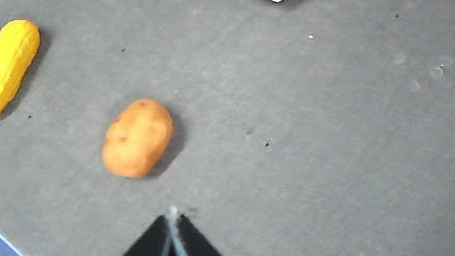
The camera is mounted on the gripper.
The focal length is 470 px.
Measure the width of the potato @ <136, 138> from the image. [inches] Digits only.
2.5
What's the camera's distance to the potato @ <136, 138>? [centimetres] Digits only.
47.0
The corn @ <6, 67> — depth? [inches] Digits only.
21.2
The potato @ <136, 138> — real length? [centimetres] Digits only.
8.8
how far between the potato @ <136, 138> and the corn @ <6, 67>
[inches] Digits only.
7.3
